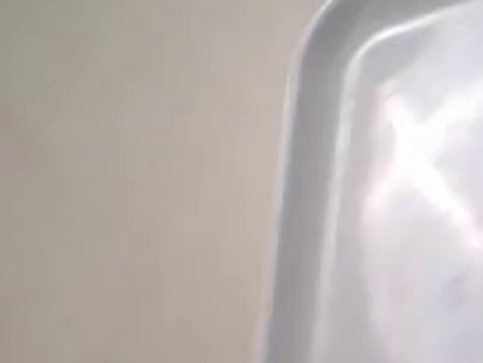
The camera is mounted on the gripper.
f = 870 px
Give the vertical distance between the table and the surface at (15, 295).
around 0mm
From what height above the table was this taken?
around 206mm
